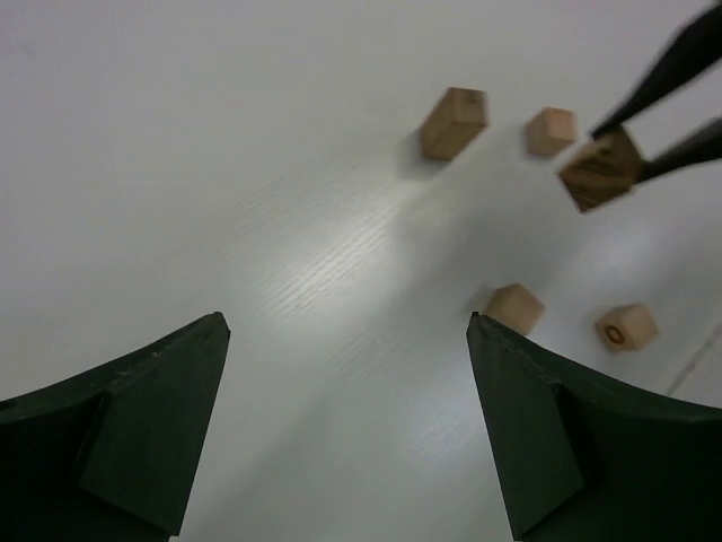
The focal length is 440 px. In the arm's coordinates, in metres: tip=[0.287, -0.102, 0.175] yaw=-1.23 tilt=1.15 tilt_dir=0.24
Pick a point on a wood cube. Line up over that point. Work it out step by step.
Wood cube: pixel (457, 119)
Going straight down, the gripper lands at: (302, 361)
Error right in the picture ≈ 0.101 m
Error up in the picture ≈ 0.169 m
Picture right, in the arm's axes = (cos(yaw), sin(yaw)) = (cos(-1.23), sin(-1.23)) = (0.334, -0.942)
Picture up, in the arm's axes = (-sin(yaw), cos(yaw)) = (0.942, 0.334)
Move = error right × picture right + error up × picture up = 0.101 × (0.334, -0.942) + 0.169 × (0.942, 0.334) = (0.193, -0.039) m
Target = tip + move = (0.287, -0.102) + (0.193, -0.039) = (0.480, -0.141) m
Length of the move = √(0.193² + (-0.039)²) = 0.197 m
Already lined up (within 0.02 m)? 0.197 ≥ 0.02, so no
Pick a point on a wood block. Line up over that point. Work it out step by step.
Wood block: pixel (625, 328)
Going straight down, the gripper lands at: (302, 361)
Error right in the picture ≈ 0.257 m
Error up in the picture ≈ 0.027 m
Picture right, in the arm's axes = (cos(yaw), sin(yaw)) = (cos(-1.23), sin(-1.23)) = (0.334, -0.942)
Picture up, in the arm's axes = (-sin(yaw), cos(yaw)) = (0.942, 0.334)
Move = error right × picture right + error up × picture up = 0.257 × (0.334, -0.942) + 0.027 × (0.942, 0.334) = (0.111, -0.233) m
Target = tip + move = (0.287, -0.102) + (0.111, -0.233) = (0.398, -0.335) m
Length of the move = √(0.111² + (-0.233)²) = 0.258 m
Already lined up (within 0.02 m)? 0.258 ≥ 0.02, so no
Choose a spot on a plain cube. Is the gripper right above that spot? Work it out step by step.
Plain cube: pixel (605, 169)
Going straight down, the gripper lands at: (302, 361)
Error right in the picture ≈ 0.148 m
Error up in the picture ≈ 0.093 m
Picture right, in the arm's axes = (cos(yaw), sin(yaw)) = (cos(-1.23), sin(-1.23)) = (0.334, -0.942)
Picture up, in the arm's axes = (-sin(yaw), cos(yaw)) = (0.942, 0.334)
Move = error right × picture right + error up × picture up = 0.148 × (0.334, -0.942) + 0.093 × (0.942, 0.334) = (0.137, -0.108) m
Target = tip + move = (0.287, -0.102) + (0.137, -0.108) = (0.424, -0.210) m
Length of the move = √(0.137² + (-0.108)²) = 0.174 m
Lined up (within 0.02 m)? 0.174 ≥ 0.02, so no
